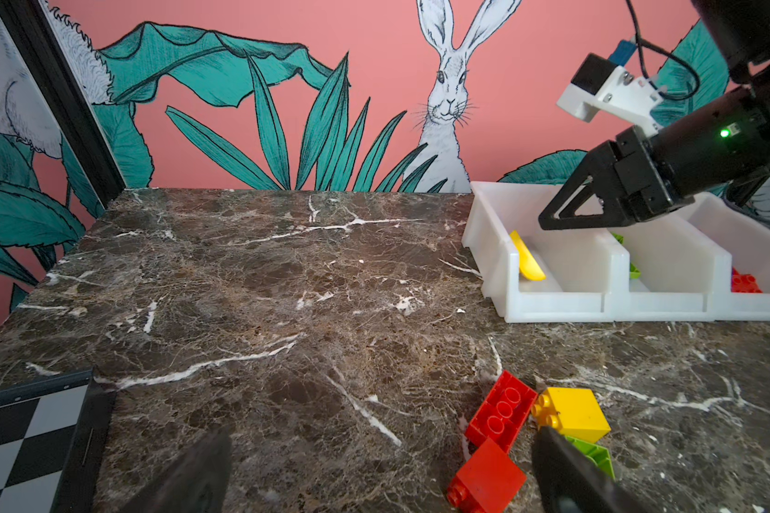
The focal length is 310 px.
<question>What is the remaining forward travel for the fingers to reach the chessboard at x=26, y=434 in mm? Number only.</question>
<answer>69</answer>
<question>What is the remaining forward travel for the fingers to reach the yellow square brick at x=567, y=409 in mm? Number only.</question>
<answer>110</answer>
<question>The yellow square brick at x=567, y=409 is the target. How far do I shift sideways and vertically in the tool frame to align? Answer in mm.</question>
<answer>right: 149; down: 117</answer>
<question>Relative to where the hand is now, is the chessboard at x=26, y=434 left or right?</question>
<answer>left</answer>
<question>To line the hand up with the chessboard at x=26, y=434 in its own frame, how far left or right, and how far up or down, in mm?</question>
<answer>left: 225; down: 90</answer>
